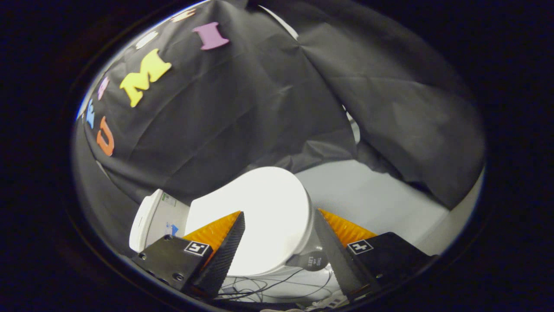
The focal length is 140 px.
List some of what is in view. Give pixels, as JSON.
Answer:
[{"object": "toilet lid", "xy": [264, 212]}, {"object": "tank", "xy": [158, 216]}]

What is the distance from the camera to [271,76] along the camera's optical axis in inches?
28.47

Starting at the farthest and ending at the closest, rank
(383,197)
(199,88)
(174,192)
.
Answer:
(174,192) → (199,88) → (383,197)

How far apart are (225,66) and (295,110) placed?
0.574 metres

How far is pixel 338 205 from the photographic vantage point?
0.662m

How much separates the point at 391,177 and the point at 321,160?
55.3cm

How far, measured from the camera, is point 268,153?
1105mm

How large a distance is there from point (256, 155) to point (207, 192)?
59.7cm

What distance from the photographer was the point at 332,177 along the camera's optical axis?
2.802 ft

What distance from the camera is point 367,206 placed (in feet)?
1.840

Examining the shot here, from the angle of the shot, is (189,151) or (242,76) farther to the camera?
(189,151)

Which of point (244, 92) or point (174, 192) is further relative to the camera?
point (174, 192)

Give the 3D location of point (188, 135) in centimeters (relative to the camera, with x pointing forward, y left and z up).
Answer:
(77.1, 61.3, 16.9)

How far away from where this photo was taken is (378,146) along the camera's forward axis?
0.559m

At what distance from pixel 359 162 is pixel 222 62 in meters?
1.149

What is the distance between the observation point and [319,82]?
2.163 feet

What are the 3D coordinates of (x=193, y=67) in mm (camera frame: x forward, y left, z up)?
(517, 521, 614)

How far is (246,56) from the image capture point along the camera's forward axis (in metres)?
0.604
